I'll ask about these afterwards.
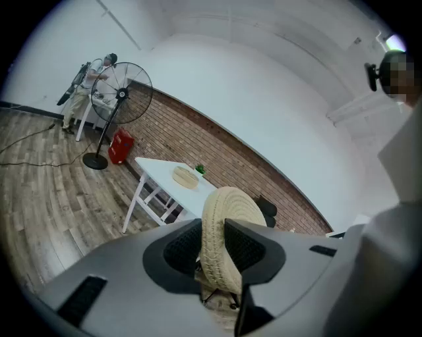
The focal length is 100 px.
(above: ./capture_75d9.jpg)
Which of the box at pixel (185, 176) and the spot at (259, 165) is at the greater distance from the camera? the spot at (259, 165)
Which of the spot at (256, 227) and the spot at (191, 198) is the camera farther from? the spot at (191, 198)
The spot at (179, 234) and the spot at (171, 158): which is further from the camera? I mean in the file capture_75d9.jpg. the spot at (171, 158)
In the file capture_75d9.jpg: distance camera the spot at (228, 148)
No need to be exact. roughly 1282 mm
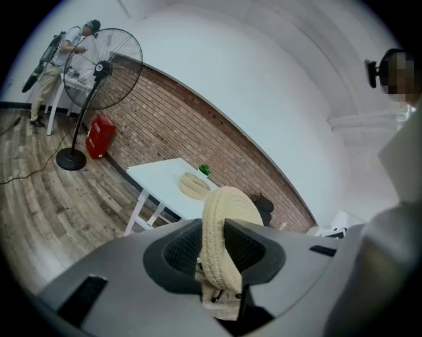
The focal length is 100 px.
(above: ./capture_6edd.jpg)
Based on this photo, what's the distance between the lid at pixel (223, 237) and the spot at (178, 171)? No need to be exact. roughly 722 mm
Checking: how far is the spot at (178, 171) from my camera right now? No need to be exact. roughly 762 mm
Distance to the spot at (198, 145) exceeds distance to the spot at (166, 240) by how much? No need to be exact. roughly 1069 mm
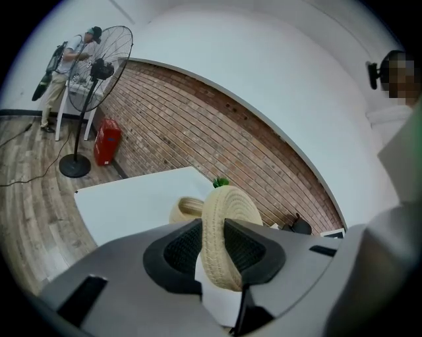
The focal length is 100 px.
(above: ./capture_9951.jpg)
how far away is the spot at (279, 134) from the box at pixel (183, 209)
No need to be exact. roughly 848 mm
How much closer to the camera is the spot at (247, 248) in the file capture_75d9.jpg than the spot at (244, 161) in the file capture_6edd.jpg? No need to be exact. 1124 mm
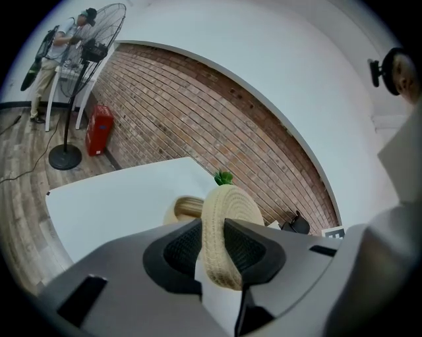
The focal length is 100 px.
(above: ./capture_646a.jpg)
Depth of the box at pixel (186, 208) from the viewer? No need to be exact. roughly 277 mm
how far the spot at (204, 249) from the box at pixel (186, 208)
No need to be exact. roughly 202 mm
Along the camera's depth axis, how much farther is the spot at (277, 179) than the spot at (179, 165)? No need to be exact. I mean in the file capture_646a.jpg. roughly 197 mm
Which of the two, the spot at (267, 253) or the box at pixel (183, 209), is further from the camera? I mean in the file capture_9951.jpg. the box at pixel (183, 209)
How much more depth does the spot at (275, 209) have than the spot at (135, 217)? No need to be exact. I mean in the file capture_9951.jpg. roughly 602 mm
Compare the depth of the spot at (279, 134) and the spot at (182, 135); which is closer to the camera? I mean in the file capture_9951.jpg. the spot at (279, 134)
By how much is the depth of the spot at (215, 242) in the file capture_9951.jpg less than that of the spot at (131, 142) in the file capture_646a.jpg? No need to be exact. 760 mm
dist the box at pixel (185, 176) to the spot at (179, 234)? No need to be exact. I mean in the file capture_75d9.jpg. roughly 633 mm
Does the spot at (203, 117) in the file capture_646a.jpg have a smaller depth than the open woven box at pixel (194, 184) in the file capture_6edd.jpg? no
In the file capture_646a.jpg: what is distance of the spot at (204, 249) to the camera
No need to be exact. roughly 89 mm
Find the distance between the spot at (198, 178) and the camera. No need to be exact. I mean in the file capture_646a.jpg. roughly 589 mm
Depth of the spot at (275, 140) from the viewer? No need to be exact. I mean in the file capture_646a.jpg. roughly 692 mm
